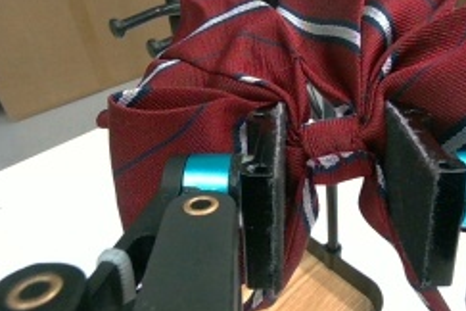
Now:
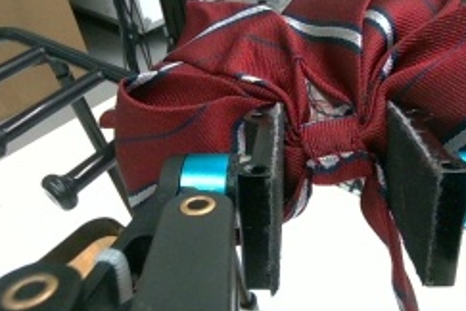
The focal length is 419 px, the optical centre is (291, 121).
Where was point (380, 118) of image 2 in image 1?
moved
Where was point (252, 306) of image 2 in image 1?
[337, 250]
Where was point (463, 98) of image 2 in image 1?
moved
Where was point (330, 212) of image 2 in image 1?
hidden
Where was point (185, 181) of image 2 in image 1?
on the gripper
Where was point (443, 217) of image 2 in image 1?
on the gripper
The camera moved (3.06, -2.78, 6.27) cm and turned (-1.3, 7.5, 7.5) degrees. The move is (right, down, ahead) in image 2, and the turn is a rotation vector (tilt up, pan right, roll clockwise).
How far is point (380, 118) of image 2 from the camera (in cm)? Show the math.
Same point in image 1: it moved, so can't triangulate
Estimated depth: about 10.2 cm
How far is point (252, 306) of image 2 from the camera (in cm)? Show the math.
Same point in image 1: (337, 250)
Lens distortion: small
Without the rotation = (337, 250) rotated by (1.3, -7.5, -7.5) degrees = (298, 235)
Parallax in y = 235 - 306 = -71 px
Pixels from centre = 235 - 121 = 114 px
Depth = (focal length * move down - pixels from centre * move ahead) / parallax = (419 * (-2.78) - 114 * 6.27) / (-71) = (-1164.82 - 714.78) / (-71) = -1879.6 / (-71) = 26.5 cm
